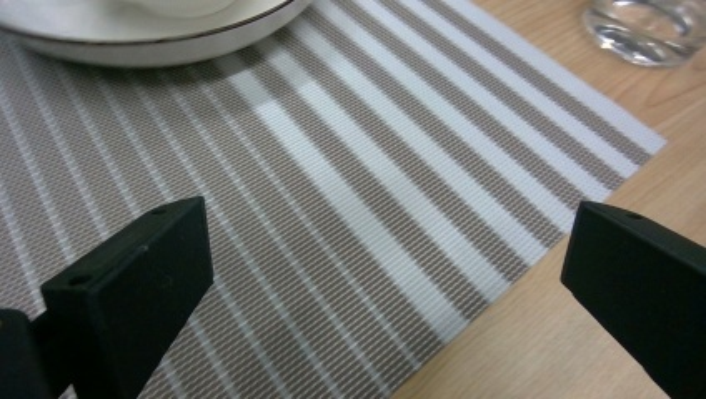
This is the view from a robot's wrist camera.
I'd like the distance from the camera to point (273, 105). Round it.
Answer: about 0.17 meters
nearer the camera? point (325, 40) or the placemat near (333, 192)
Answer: the placemat near (333, 192)
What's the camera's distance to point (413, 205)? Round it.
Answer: about 0.15 meters
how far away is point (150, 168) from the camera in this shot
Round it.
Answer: about 0.15 meters
